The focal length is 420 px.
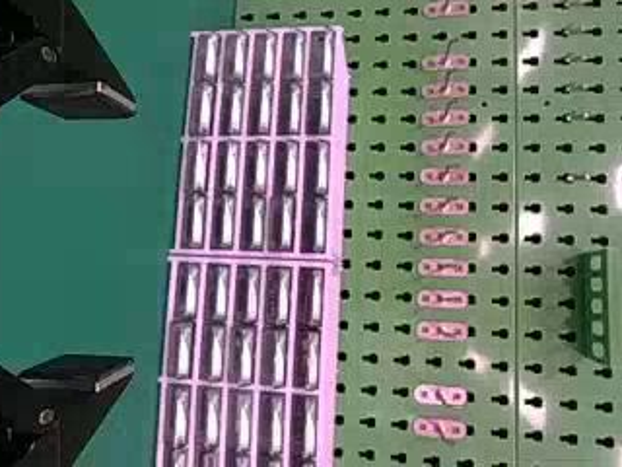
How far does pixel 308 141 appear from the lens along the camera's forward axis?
1.875ft

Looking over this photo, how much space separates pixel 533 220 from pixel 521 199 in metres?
0.04

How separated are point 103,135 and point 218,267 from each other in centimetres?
21.6

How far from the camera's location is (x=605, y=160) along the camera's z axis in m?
0.65

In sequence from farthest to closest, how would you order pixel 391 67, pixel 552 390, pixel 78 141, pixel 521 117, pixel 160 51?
1. pixel 391 67
2. pixel 521 117
3. pixel 552 390
4. pixel 160 51
5. pixel 78 141

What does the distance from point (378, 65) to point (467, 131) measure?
0.20 metres

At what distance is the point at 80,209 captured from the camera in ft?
1.35

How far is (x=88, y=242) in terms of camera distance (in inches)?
16.59

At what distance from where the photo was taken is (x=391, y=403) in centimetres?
65.3

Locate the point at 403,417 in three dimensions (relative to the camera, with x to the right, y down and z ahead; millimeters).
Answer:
(144, 287, 647)

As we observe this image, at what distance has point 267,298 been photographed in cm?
54.9

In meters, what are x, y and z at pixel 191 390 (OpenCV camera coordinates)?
(-0.155, 0.204, 0.547)

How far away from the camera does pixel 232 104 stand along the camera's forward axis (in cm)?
59.6

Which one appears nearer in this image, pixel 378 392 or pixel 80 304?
pixel 80 304

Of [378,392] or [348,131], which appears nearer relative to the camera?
[378,392]

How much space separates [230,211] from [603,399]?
61.3 cm

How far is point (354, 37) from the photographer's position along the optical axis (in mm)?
754

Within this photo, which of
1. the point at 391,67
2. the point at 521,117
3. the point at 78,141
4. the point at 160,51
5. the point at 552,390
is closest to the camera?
the point at 78,141

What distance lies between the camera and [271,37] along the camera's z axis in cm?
59.6

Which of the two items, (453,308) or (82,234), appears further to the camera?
(453,308)

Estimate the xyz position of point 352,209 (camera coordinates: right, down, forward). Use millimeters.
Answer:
(70, -41, 704)

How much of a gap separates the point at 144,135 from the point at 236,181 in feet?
0.42

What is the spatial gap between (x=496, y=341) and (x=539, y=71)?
17.68 inches
